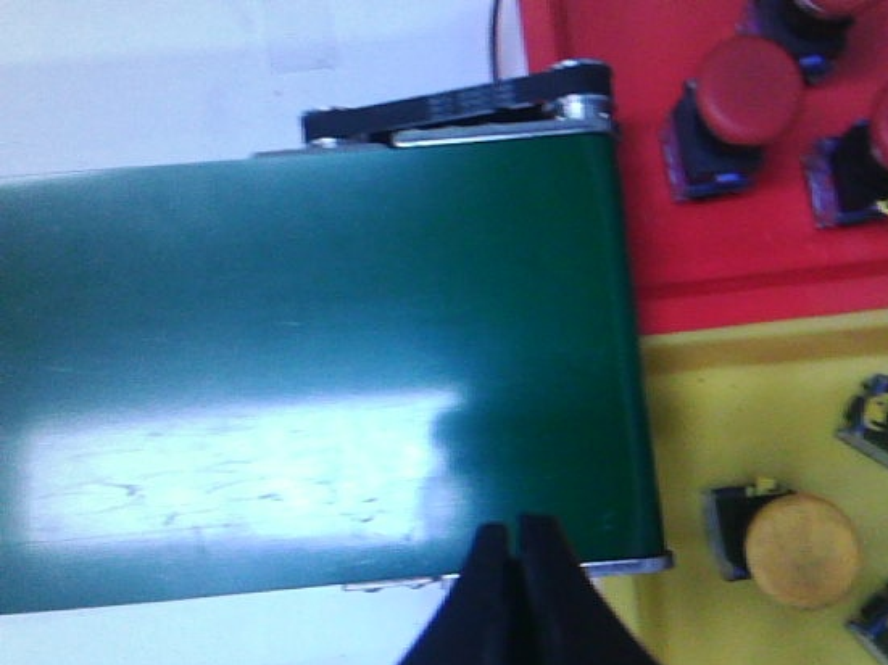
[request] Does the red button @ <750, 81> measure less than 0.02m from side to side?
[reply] No
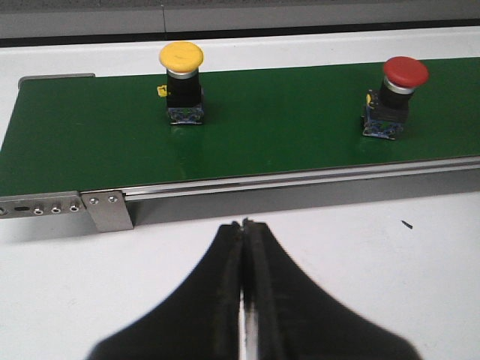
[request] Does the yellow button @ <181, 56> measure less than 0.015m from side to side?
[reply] No
